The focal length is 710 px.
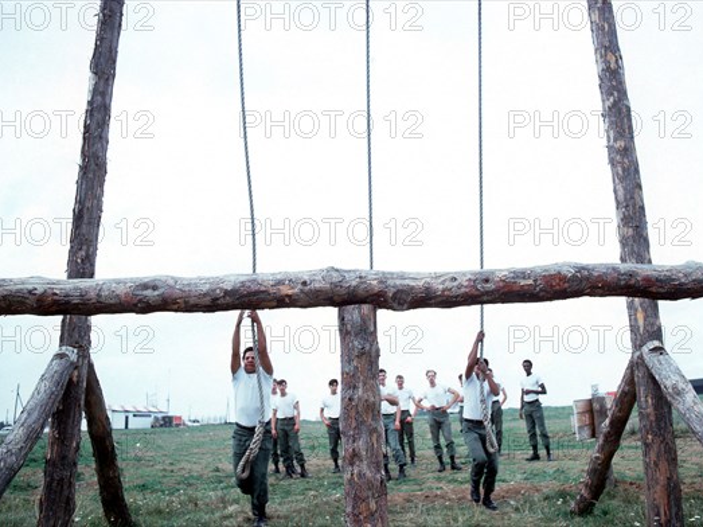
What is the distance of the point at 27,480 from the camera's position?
44.2 ft

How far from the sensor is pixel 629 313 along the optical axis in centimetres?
667

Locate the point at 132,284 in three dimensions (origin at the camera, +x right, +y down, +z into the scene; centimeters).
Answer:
(-150, 14, 494)

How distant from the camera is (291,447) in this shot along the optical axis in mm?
13356

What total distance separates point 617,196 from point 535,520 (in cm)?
371

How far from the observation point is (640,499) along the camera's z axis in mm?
8655

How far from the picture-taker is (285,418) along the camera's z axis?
13406 mm

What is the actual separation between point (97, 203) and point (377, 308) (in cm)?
332

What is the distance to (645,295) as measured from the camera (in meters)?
5.28

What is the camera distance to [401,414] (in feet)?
44.9

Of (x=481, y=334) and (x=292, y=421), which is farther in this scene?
(x=292, y=421)

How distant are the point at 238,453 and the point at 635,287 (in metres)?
4.60

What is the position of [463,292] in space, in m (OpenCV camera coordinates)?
(0.77, 0.20, 4.90)

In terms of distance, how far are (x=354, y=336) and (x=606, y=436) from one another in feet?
11.7

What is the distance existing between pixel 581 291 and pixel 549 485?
595 centimetres

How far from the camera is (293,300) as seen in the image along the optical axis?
4837mm

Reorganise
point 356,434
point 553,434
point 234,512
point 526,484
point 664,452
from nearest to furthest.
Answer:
point 356,434 < point 664,452 < point 234,512 < point 526,484 < point 553,434

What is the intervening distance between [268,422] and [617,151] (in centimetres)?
477

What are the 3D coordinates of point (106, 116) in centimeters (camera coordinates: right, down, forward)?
(-237, -143, 698)

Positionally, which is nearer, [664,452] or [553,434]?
[664,452]

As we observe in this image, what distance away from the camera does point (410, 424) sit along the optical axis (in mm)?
14316

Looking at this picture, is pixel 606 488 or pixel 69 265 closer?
pixel 69 265

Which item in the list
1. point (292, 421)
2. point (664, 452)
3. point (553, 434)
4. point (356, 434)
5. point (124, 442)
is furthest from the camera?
point (124, 442)
